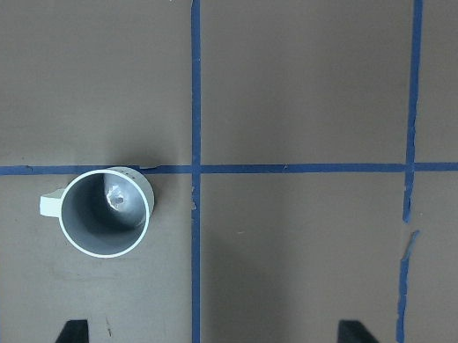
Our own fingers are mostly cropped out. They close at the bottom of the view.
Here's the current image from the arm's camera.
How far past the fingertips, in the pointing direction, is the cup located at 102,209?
Roughly 0.309 m.
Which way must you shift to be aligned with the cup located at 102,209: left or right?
Pretty sure it's left.
